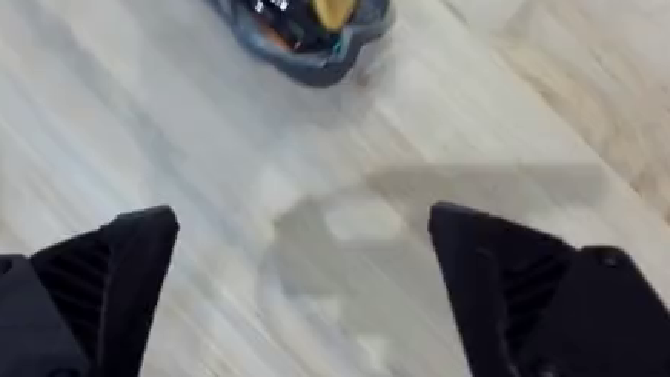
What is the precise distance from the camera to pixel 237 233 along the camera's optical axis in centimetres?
45.0

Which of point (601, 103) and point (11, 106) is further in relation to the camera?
point (11, 106)

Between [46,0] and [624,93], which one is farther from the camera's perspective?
[46,0]

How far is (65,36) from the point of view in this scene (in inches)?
17.73

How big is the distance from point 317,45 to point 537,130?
17.5 centimetres

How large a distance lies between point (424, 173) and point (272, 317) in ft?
0.55

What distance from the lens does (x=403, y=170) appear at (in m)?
0.44

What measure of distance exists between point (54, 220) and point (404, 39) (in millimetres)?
324

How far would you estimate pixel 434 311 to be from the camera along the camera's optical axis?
442 mm

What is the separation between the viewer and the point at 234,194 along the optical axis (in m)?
0.45

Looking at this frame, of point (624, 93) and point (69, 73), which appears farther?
point (69, 73)

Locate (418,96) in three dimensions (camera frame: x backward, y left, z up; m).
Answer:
(-0.433, -0.063, 0.070)

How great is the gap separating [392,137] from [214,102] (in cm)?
14.4

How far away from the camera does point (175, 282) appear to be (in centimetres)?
45.7

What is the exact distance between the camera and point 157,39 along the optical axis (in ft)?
1.46

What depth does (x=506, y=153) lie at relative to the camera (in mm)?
431

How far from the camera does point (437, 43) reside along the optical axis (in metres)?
0.43

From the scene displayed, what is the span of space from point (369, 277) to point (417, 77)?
0.16 m

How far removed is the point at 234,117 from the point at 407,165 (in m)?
0.14

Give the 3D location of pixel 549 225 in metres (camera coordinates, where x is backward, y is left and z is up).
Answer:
(-0.431, -0.159, -0.027)

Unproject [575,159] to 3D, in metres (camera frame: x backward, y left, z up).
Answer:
(-0.427, -0.177, 0.022)
